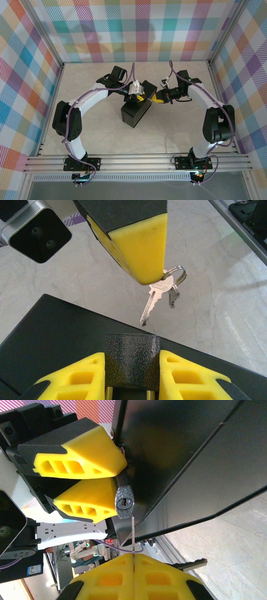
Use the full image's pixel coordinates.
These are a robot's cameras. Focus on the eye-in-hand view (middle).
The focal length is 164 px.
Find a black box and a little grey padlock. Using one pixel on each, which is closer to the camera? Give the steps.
Black box: at (50, 337), depth ≈ 12.0 cm
Little grey padlock: at (132, 360), depth ≈ 8.6 cm
Comparison: 8.6 < 12.0
Answer: little grey padlock
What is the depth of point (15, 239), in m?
0.12
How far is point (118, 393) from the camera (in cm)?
8.3
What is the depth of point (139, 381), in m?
0.08
